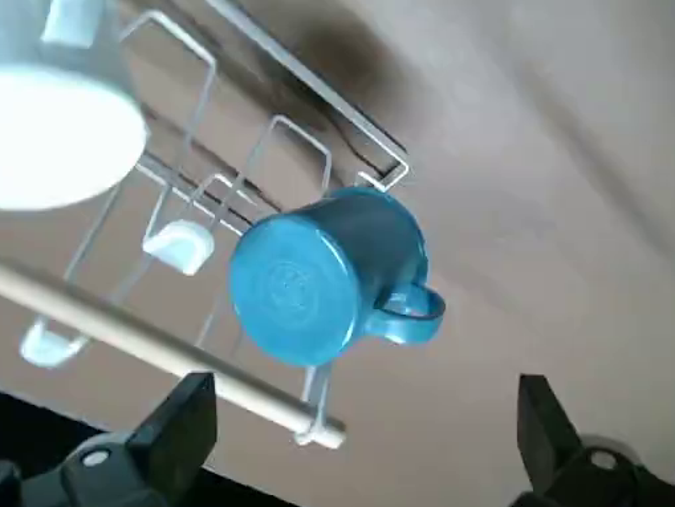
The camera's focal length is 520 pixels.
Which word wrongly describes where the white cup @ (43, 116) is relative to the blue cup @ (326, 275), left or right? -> Right
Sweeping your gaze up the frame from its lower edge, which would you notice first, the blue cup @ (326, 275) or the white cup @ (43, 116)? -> The blue cup
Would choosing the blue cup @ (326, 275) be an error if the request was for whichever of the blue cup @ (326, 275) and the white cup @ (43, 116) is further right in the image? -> No
